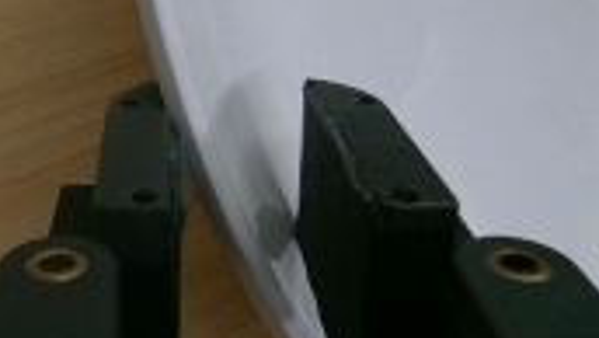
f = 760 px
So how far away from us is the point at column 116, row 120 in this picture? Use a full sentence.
The camera sees the point at column 116, row 120 at a depth of 9.2 cm.
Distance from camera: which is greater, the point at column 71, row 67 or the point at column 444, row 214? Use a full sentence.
In terms of distance to the camera, between the point at column 71, row 67 and the point at column 444, row 214 the larger belongs to the point at column 71, row 67.
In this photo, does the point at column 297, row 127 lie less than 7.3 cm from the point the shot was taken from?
No
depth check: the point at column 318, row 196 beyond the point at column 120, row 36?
No
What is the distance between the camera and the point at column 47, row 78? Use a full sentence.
The depth of the point at column 47, row 78 is 15.2 cm.
